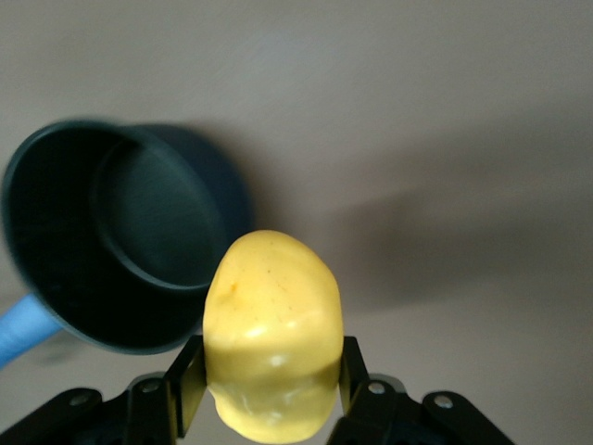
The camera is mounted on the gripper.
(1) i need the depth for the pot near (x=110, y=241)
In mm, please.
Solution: 344 mm.
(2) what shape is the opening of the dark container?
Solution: round
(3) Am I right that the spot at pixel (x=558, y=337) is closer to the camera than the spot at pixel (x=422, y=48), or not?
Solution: No.
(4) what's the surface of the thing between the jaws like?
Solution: it's smooth and shiny with a few small dark specks.
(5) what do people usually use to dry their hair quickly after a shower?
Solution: a hair dryer
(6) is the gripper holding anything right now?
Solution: yes, it's holding a yellow, potato-like object between its black jaws.
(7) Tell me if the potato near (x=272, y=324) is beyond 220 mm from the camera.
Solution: No.
